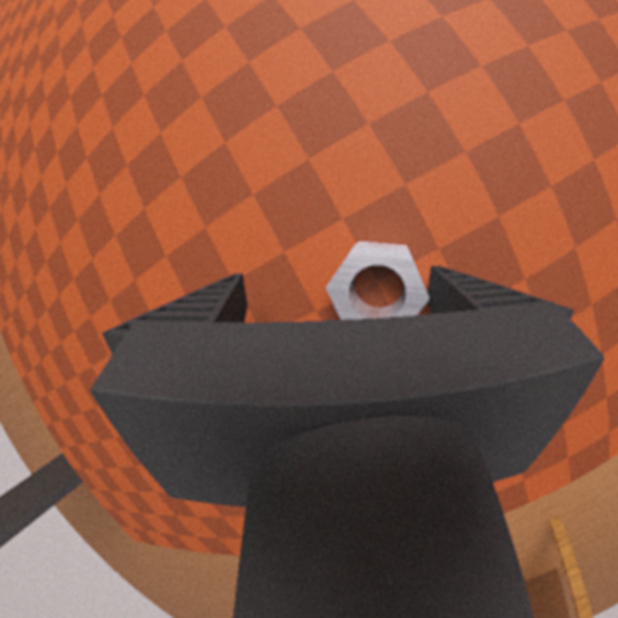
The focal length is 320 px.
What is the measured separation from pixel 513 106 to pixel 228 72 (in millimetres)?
150

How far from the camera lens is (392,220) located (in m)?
0.142

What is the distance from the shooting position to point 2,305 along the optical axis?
0.267 meters

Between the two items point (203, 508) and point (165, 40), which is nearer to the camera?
point (165, 40)

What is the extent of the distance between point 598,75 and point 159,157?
0.261 meters

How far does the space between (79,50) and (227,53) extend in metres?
0.163

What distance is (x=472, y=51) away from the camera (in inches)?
4.17

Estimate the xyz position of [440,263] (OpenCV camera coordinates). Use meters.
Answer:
(0.062, -0.020, 0.142)

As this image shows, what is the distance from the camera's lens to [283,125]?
14.0 cm

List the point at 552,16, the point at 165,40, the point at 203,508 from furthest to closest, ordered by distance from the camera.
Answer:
1. the point at 203,508
2. the point at 165,40
3. the point at 552,16

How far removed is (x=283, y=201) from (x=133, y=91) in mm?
135

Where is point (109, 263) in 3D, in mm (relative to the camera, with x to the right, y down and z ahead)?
(-139, -28, 193)

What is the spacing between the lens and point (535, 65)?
3.88 inches

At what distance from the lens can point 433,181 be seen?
132 millimetres

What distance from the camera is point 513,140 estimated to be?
0.116 meters

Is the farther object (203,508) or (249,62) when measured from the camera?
(203,508)

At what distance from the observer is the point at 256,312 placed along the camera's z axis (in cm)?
17.3
